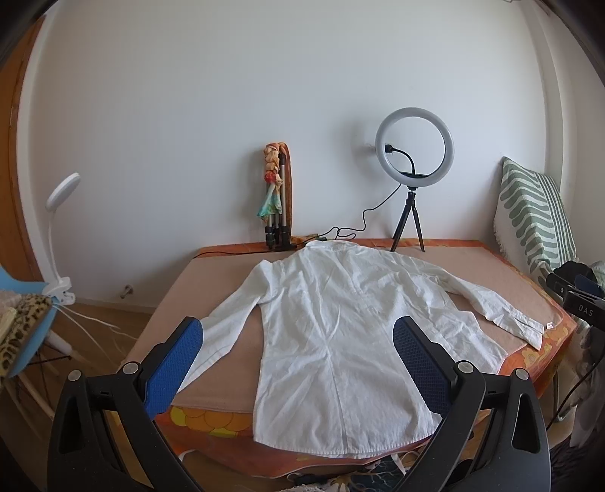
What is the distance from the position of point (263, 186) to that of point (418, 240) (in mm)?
607

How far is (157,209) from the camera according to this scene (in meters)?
0.743

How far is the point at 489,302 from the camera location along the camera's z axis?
0.406 m

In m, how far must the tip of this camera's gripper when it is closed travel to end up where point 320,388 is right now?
0.238

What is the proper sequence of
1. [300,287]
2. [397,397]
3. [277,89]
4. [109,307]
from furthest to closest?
[109,307]
[277,89]
[300,287]
[397,397]

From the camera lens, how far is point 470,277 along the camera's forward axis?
21.90 inches

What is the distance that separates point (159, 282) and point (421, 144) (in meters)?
1.173

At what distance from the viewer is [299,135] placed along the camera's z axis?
0.667 m

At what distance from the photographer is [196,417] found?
9.78 inches

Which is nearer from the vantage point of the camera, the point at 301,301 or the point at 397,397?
the point at 397,397

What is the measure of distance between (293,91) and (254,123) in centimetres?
16.1

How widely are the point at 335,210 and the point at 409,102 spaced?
1.581 feet

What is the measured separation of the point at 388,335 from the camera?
38.3 cm

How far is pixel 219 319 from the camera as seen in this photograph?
42.0cm

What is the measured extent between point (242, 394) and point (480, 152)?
3.652ft

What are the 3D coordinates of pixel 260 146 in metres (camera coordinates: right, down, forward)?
(-0.120, -0.330, 0.677)

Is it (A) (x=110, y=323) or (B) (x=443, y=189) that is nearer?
(B) (x=443, y=189)

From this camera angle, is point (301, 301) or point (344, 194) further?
point (344, 194)

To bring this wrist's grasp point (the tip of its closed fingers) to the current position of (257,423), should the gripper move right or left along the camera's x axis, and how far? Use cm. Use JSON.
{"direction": "left", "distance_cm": 5.4}

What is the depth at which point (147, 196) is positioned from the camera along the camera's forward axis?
71.9 centimetres

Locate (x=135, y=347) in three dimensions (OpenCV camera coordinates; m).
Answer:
(-0.333, 0.197, 0.362)

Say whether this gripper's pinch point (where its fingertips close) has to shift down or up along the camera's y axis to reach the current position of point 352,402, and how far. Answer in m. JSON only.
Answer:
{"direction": "down", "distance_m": 0.179}

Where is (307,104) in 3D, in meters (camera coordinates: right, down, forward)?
(0.031, -0.458, 0.623)

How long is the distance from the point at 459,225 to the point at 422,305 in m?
0.606

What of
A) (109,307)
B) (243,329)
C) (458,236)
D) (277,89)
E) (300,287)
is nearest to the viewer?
(243,329)

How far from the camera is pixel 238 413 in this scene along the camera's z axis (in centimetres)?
26.3

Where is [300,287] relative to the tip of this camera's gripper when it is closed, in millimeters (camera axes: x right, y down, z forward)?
(4, 45, 385)
